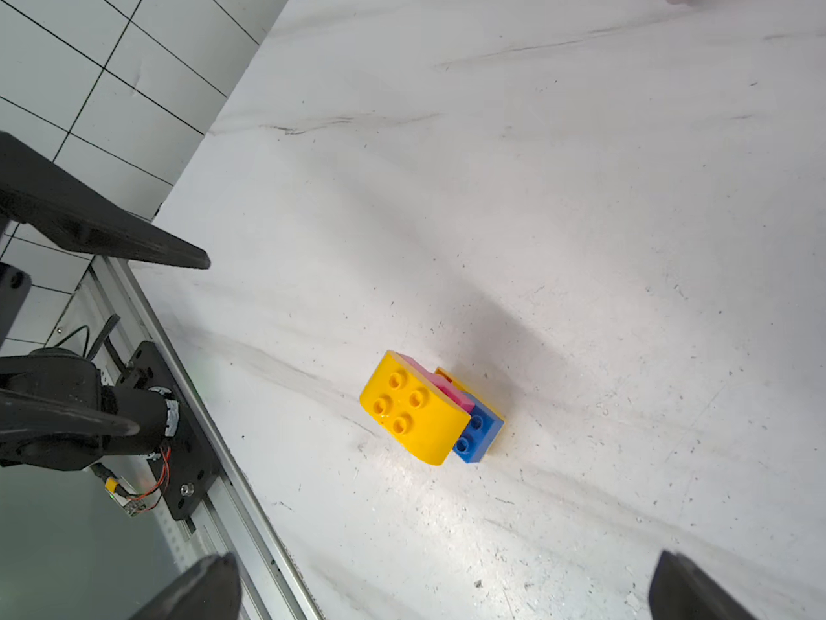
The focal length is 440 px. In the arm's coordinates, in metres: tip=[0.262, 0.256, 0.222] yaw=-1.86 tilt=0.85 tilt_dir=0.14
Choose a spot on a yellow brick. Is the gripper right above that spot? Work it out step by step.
Yellow brick: pixel (404, 401)
Spot straight below the gripper: (586, 509)
Offset right in the image ≈ -0.079 m
Offset up in the image ≈ 0.055 m
Image right, in the arm's axes = (cos(yaw), sin(yaw)) = (cos(-1.86), sin(-1.86)) = (-0.285, -0.958)
Image up, in the arm's axes = (-sin(yaw), cos(yaw)) = (0.958, -0.285)
Move = offset right · image right + offset up · image up = -0.079 · (-0.285, -0.958) + 0.055 · (0.958, -0.285) = (0.075, 0.060) m
New position = tip + move = (0.262, 0.256) + (0.075, 0.060) = (0.337, 0.316) m
Length of the move = √(0.075² + 0.060²) = 0.096 m
Lined up (within 0.02 m)? 0.096 ≥ 0.02, so no
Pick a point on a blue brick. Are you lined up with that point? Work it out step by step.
Blue brick: pixel (485, 425)
Spot straight below the gripper: (586, 509)
Offset right in the image ≈ -0.055 m
Offset up in the image ≈ 0.047 m
Image right, in the arm's axes = (cos(yaw), sin(yaw)) = (cos(-1.86), sin(-1.86)) = (-0.285, -0.958)
Image up, in the arm's axes = (-sin(yaw), cos(yaw)) = (0.958, -0.285)
Move = offset right · image right + offset up · image up = -0.055 · (-0.285, -0.958) + 0.047 · (0.958, -0.285) = (0.061, 0.039) m
New position = tip + move = (0.262, 0.256) + (0.061, 0.039) = (0.323, 0.295) m
Length of the move = √(0.061² + 0.039²) = 0.072 m
Lined up (within 0.02 m)? 0.072 ≥ 0.02, so no
